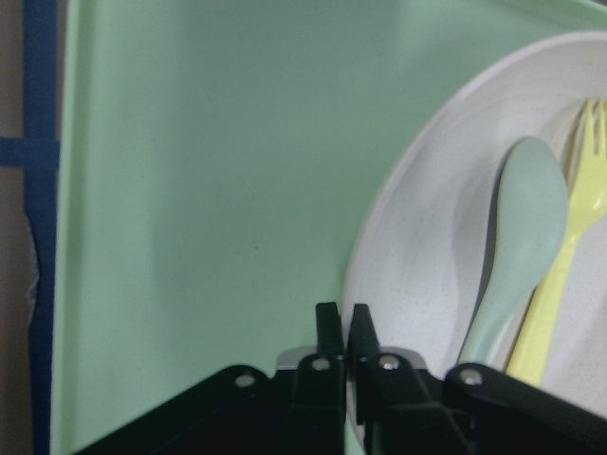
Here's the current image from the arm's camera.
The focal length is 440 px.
the spot at pixel column 150, row 81 vs the spot at pixel column 532, row 398 closest	The spot at pixel column 532, row 398.
the spot at pixel column 236, row 427 depth	10 cm.
depth of the spot at pixel column 146, row 127	17 cm.
nearer of the spot at pixel column 393, row 397 and the spot at pixel column 579, row 378	The spot at pixel column 393, row 397.
range to the spot at pixel column 212, row 378	11 cm.
spatial distance the spot at pixel column 532, row 398 to the spot at pixel column 150, row 81	16 cm.
Euclidean distance the spot at pixel column 146, row 127 to the spot at pixel column 236, row 427	11 cm.
